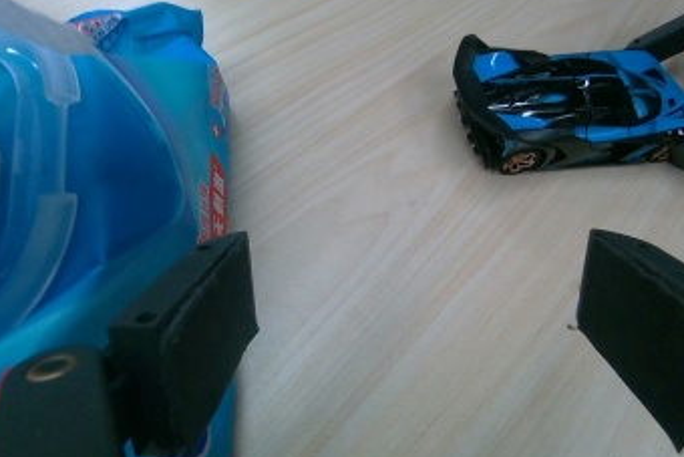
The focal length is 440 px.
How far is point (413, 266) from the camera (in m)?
0.195
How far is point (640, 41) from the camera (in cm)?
25.8
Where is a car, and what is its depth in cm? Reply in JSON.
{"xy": [562, 111], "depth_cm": 21.5}
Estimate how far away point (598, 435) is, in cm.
17.1
